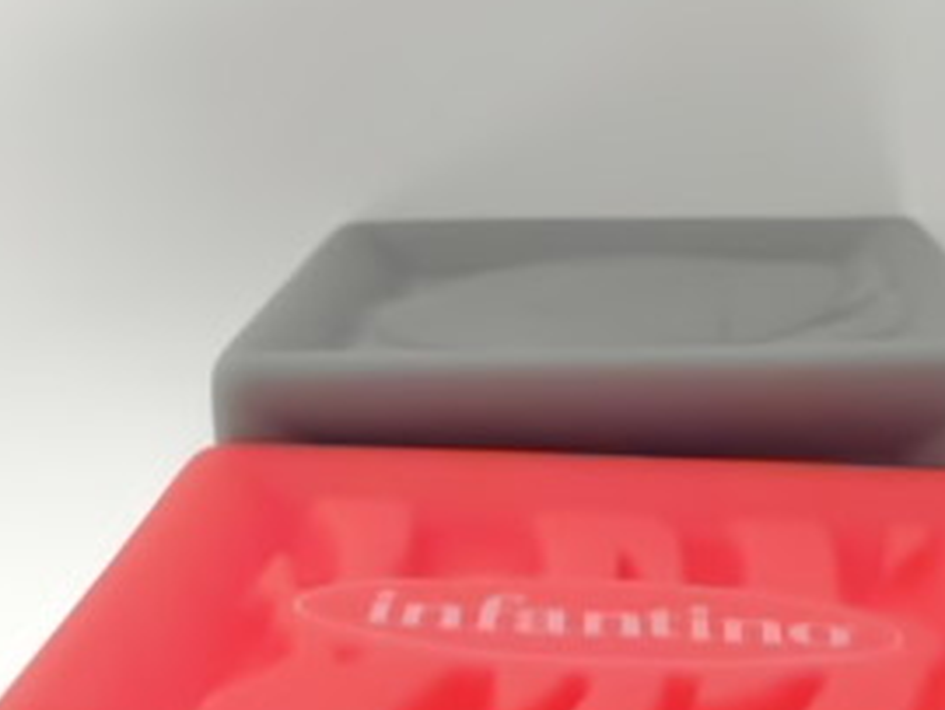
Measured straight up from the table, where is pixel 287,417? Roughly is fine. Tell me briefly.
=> Relative to the table, the height of pixel 287,417 is 5 centimetres.
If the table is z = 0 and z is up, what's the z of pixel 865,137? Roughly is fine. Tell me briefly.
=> Measured up from the table, pixel 865,137 is at 0 centimetres.
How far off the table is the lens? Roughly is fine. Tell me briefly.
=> The camera is 16 centimetres above the table.
